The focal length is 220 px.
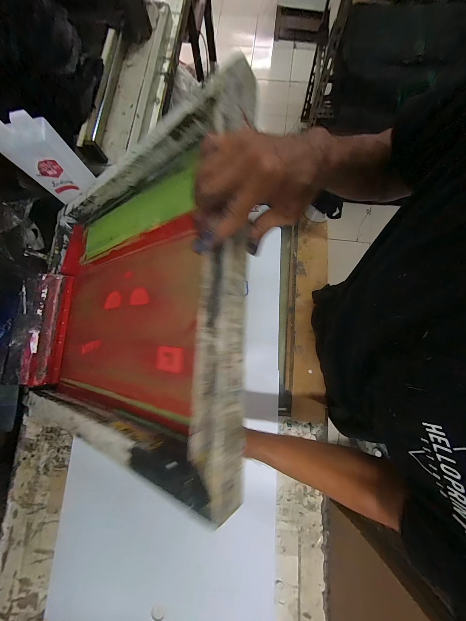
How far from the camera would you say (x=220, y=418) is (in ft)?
0.610

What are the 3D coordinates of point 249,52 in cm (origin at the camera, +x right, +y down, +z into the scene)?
(13.2, -210.1, 182.3)

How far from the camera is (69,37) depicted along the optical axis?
498 millimetres

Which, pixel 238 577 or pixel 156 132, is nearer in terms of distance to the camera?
pixel 156 132

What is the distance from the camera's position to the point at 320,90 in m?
0.946

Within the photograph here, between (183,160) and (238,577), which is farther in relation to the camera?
(238,577)

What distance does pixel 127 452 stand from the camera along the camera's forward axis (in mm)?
246

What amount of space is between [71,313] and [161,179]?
0.363 metres

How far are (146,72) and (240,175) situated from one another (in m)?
0.810

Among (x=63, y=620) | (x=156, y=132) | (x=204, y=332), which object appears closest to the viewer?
(x=204, y=332)

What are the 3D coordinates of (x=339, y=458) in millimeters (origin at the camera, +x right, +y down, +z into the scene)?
(167, 232, 351)

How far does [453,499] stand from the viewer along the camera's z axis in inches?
6.77

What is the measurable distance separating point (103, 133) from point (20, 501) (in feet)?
3.065

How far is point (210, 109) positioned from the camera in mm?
273

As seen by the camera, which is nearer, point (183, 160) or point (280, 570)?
point (183, 160)

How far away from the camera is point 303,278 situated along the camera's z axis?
561mm

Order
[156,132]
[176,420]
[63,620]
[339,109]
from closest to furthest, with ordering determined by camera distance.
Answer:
[176,420], [156,132], [63,620], [339,109]

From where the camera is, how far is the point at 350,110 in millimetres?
1064

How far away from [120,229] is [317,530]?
0.731 metres

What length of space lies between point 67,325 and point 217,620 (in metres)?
0.686

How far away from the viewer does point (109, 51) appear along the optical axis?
61.8cm

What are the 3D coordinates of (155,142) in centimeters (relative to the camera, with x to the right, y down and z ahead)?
(-11.2, -24.1, 32.1)

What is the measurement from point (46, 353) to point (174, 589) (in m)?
0.569
